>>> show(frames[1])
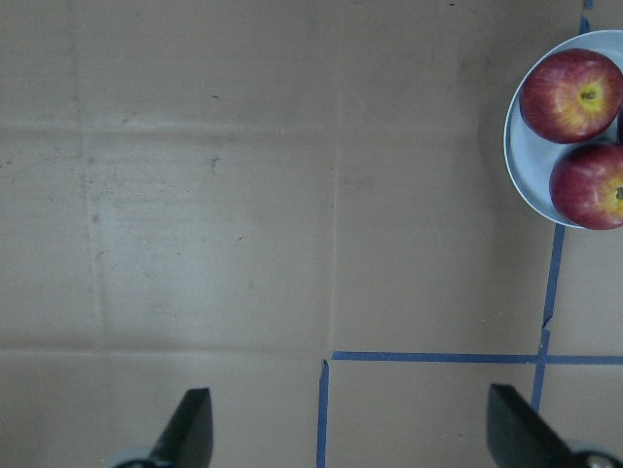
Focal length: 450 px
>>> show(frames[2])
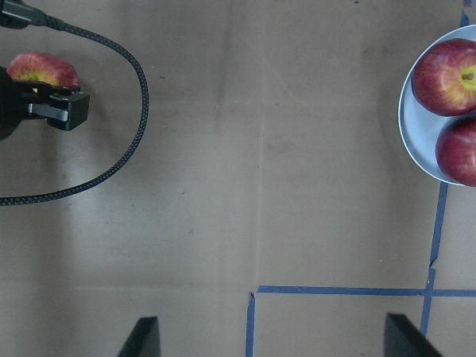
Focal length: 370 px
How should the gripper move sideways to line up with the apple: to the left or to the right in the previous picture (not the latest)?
right

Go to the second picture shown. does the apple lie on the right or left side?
right

